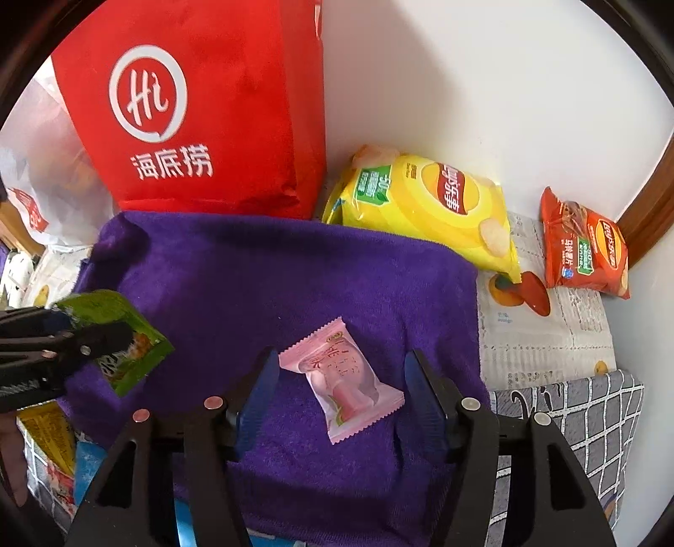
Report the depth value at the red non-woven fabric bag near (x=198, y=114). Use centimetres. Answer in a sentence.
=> From the lens, the red non-woven fabric bag near (x=198, y=114) is about 12.2 cm away.
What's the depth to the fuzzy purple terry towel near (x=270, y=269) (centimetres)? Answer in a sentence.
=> The fuzzy purple terry towel near (x=270, y=269) has a depth from the camera of 20.3 cm.
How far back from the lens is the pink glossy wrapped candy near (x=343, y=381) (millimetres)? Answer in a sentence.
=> From where the picture was taken, the pink glossy wrapped candy near (x=343, y=381) is about 141 mm away.
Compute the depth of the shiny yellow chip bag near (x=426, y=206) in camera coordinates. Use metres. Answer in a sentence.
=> The shiny yellow chip bag near (x=426, y=206) has a depth from the camera of 0.201 m.
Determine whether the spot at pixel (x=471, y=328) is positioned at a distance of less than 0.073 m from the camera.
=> no
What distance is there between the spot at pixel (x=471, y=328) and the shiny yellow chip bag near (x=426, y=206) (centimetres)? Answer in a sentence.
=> The direct distance between the spot at pixel (x=471, y=328) and the shiny yellow chip bag near (x=426, y=206) works out to 10.5 cm.
